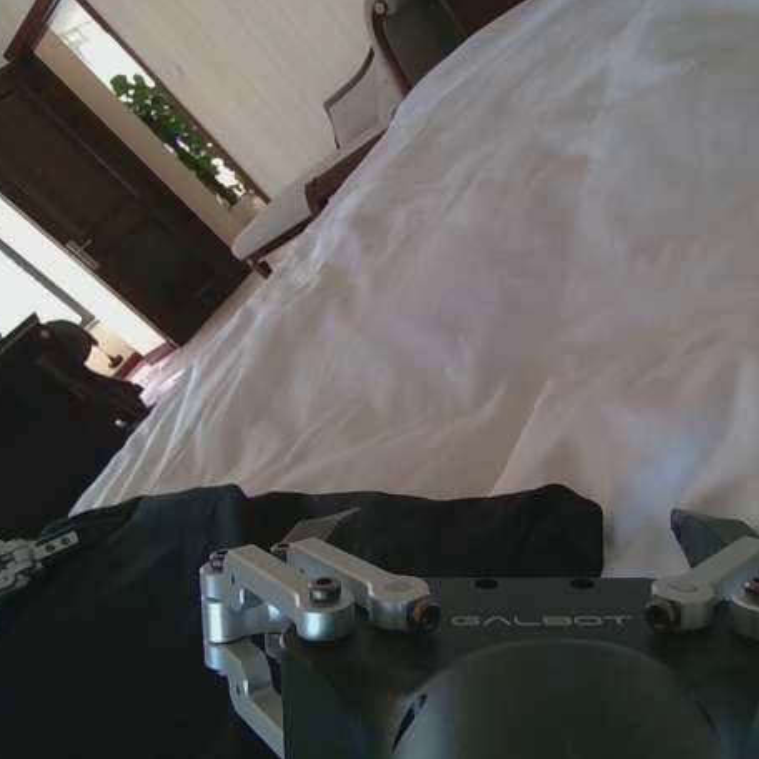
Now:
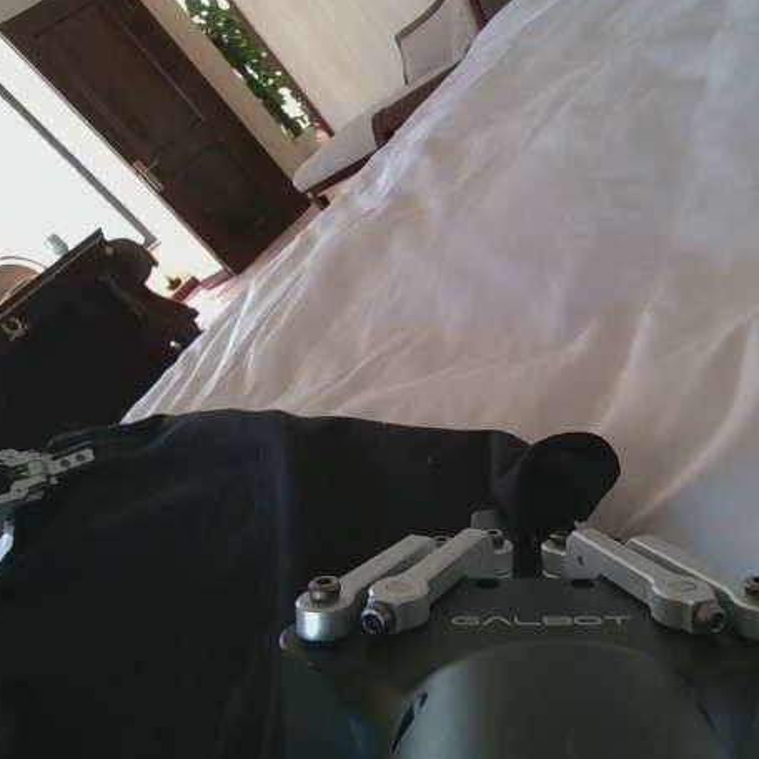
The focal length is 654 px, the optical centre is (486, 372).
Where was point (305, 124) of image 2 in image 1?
[240, 192]
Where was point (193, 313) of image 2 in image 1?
[138, 389]
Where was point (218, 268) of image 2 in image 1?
[161, 342]
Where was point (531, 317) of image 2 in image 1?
[450, 383]
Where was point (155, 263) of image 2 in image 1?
[95, 342]
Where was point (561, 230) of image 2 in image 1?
[473, 301]
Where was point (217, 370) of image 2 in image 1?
[166, 451]
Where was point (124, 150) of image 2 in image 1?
[55, 231]
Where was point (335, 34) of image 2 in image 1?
[264, 105]
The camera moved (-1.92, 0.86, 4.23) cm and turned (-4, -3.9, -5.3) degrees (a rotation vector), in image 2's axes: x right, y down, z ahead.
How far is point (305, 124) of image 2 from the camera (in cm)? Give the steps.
Match in image 1: (240, 192)
Lens distortion: small
Without the rotation = (240, 192) rotated by (4, 3.9, 5.3) degrees = (304, 126)
Disparity in y = 126 - 124 = 2 px, too small to triangulate
Depth by eye ~ 501.0 cm
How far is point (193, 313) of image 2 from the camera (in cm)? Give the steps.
Match in image 1: (138, 389)
Lens distortion: small
Without the rotation = (138, 389) rotated by (4, 3.9, 5.3) degrees = (194, 314)
Disparity in x = 194 - 193 = 1 px, too small to triangulate
Depth by eye ~ 399.3 cm
